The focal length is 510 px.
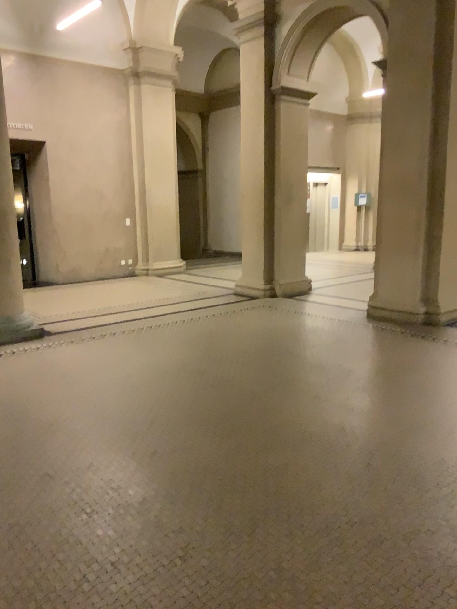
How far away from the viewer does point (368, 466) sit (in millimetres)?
2764

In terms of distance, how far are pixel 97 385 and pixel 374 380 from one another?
221 cm

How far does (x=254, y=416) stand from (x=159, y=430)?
654 millimetres

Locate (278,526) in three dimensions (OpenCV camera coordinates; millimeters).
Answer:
(229, 1026, 2281)

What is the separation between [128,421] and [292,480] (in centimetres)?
126

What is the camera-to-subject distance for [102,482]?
8.65 feet

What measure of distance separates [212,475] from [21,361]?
267 centimetres

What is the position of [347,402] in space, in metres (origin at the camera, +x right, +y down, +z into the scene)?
(0.86, 0.75, 3.65)

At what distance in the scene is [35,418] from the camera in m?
3.43

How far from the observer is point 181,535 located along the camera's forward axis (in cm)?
223

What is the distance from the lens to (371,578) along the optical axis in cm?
196

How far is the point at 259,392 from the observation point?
12.7 ft

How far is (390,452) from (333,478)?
469mm

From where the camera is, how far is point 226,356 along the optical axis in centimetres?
476

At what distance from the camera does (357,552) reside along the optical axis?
2.11 meters

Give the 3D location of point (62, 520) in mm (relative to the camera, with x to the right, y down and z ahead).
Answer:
(-759, 1023, 2322)

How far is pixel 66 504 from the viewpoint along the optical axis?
2449mm
